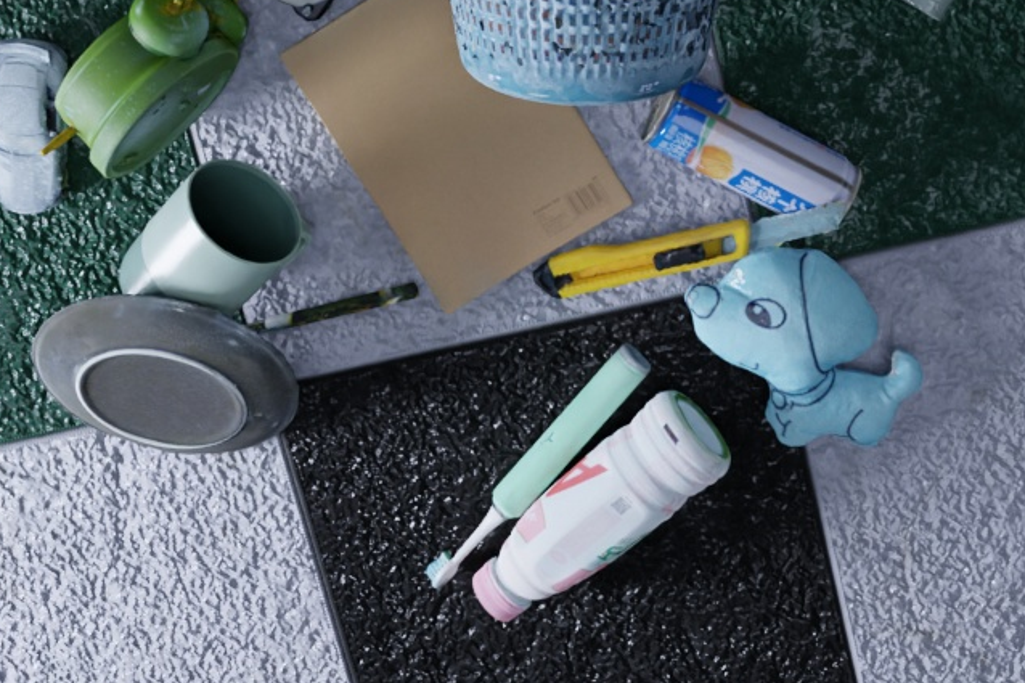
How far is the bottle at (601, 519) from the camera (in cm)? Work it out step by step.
Endpoints: (485, 610), (708, 417)
Real span: about 20.0 cm
Span in the image = sqrt((708 - 485)^2 + (610 - 417)^2) = 295 px
Focal length: about 1470 px
Depth = focal length * real span / span in the image = 1470 * 20.0 / 295 = 99.7 cm
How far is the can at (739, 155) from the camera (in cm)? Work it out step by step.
Endpoints: (655, 104), (849, 203)
Real span: about 14.0 cm
Span in the image = sqrt((849 - 655)^2 + (203 - 104)^2) = 218 px
Depth = focal length * real span / span in the image = 1470 * 14.0 / 218 = 94.4 cm
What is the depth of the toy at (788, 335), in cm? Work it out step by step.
Endpoints: (739, 260), (879, 441)
Real span: about 15.2 cm
Span in the image = sqrt((879 - 739)^2 + (441 - 260)^2) = 229 px
Depth = focal length * real span / span in the image = 1470 * 15.2 / 229 = 97.6 cm
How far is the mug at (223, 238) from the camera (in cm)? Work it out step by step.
Endpoints: (128, 294), (257, 166)
Real span: about 11.9 cm
Span in the image = sqrt((257 - 128)^2 + (294 - 166)^2) = 182 px
Depth = focal length * real span / span in the image = 1470 * 11.9 / 182 = 96.1 cm
